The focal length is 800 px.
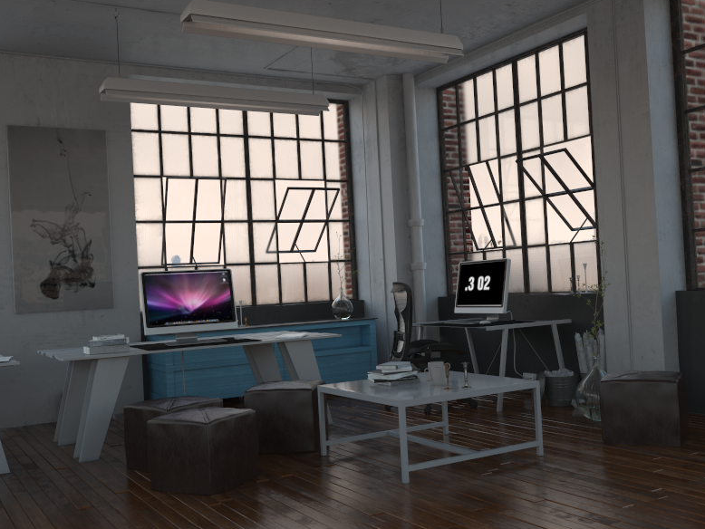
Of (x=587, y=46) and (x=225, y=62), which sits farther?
(x=225, y=62)

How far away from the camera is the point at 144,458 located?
16.1 feet

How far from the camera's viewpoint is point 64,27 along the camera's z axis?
6517 mm

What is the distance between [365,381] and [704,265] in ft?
9.02

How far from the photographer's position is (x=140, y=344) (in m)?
6.33

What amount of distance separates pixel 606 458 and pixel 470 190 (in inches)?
162

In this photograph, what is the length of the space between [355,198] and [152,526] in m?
5.75

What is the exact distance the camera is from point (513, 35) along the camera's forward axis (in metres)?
7.20

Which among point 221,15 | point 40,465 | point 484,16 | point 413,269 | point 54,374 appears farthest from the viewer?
point 413,269

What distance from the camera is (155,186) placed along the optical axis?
26.3 feet

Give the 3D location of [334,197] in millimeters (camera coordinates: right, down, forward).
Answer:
(-191, -734, 8748)

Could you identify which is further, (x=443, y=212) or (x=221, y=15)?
(x=443, y=212)

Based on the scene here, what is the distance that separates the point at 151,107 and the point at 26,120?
1.28m

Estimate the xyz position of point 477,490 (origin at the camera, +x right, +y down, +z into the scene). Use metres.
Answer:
(0.63, 1.15, 4.06)

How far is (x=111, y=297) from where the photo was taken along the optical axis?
7.43 metres

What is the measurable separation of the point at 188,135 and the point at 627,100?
170 inches

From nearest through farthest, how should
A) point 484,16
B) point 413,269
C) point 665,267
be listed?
1. point 665,267
2. point 484,16
3. point 413,269

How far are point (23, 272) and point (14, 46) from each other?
1.94 metres

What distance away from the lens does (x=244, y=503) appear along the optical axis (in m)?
4.07

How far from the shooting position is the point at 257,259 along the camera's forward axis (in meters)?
8.54

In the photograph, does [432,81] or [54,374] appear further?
[432,81]

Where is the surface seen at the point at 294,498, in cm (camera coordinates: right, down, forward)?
(-29, 120, 411)

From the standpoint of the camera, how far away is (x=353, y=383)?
5.12 metres
